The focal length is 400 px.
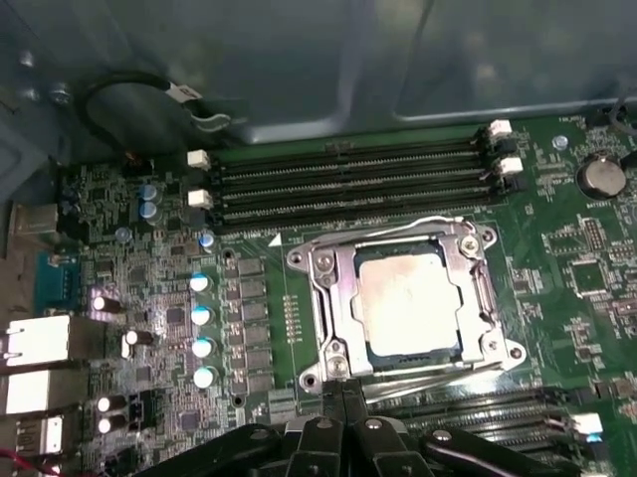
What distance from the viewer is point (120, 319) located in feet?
0.589

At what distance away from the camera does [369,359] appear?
17.3 centimetres

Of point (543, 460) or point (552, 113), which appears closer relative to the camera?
point (543, 460)

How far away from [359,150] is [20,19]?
14.1cm

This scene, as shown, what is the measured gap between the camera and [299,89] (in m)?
0.173

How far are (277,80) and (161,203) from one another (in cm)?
8.3

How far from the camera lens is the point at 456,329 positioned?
0.175 m

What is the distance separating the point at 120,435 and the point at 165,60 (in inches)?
6.06

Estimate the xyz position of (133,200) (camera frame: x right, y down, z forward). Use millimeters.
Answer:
(-91, -21, 195)

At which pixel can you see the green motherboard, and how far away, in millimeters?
[567, 249], 193 millimeters

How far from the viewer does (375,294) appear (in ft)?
0.582

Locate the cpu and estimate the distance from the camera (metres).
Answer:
[408, 303], 0.176 metres

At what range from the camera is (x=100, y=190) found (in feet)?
0.644

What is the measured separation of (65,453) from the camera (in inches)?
6.04

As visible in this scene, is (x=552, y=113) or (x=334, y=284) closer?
(x=334, y=284)

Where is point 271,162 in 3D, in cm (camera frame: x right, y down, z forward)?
(-2.3, -4.0, 19.9)

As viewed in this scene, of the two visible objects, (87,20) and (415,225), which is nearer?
(87,20)

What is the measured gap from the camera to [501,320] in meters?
0.183

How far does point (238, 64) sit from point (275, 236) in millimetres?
77
